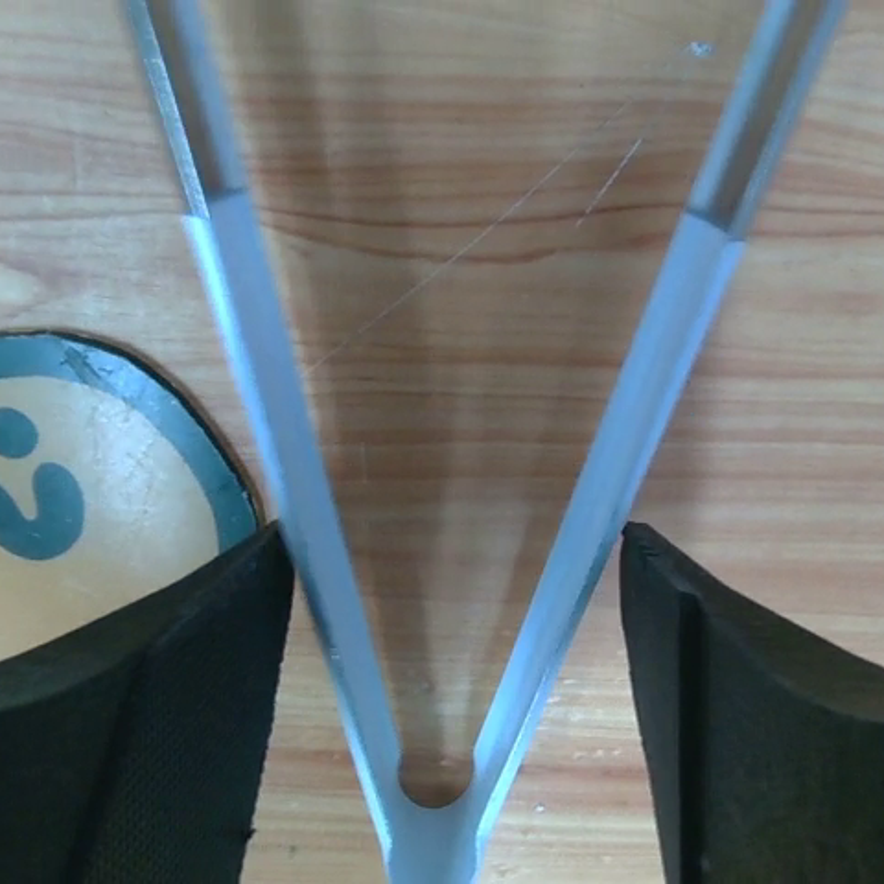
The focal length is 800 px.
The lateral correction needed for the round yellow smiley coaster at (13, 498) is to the left.
